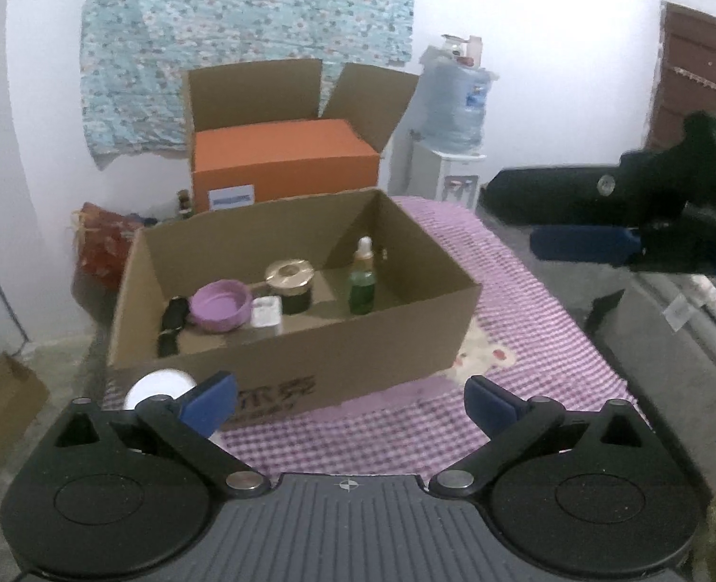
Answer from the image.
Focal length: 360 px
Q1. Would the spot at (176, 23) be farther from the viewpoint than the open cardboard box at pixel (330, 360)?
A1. Yes

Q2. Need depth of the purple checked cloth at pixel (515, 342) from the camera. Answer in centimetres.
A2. Approximately 38.0 cm

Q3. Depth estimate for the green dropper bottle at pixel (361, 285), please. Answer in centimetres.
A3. Approximately 37.5 cm

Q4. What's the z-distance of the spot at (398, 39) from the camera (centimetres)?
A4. Approximately 117.0 cm

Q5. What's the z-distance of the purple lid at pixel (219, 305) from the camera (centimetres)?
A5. Approximately 38.8 cm

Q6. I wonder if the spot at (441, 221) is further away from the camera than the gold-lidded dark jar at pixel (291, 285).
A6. Yes

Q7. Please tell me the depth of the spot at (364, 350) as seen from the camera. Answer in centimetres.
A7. Approximately 27.2 cm

